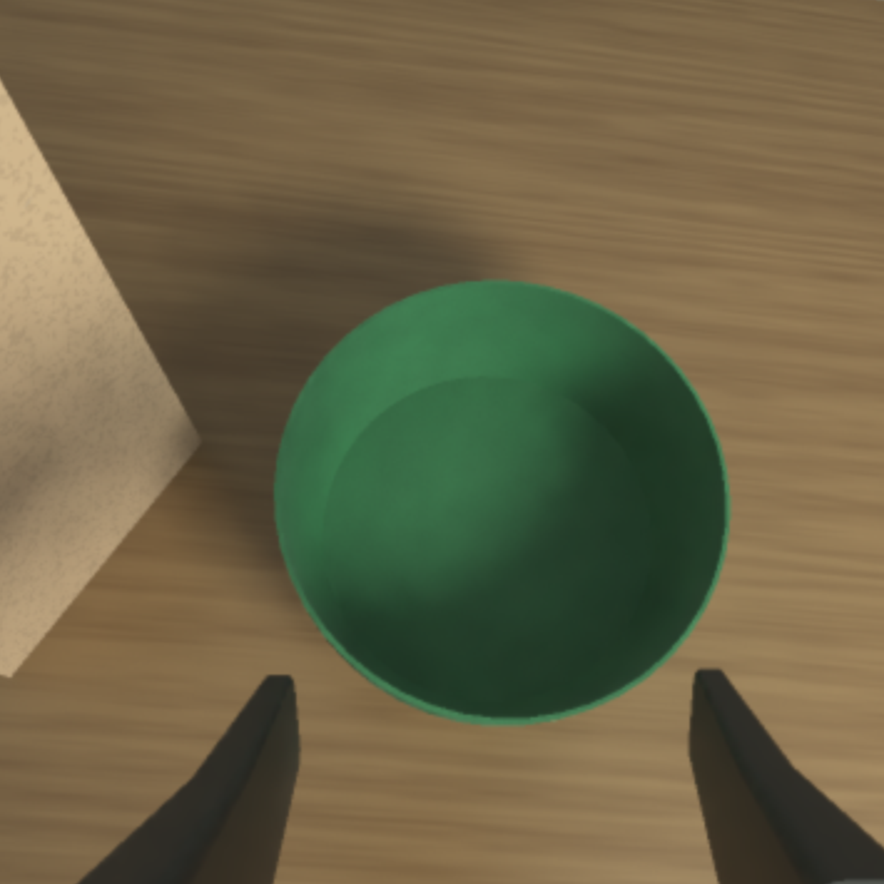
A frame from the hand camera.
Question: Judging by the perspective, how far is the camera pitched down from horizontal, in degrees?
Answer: 70 deg

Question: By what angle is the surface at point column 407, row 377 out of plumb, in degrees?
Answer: 17 deg

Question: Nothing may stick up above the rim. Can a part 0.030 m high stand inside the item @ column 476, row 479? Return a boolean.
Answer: true

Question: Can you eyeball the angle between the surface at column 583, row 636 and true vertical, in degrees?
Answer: 90 deg

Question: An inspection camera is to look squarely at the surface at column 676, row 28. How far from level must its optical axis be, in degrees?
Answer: 90 deg

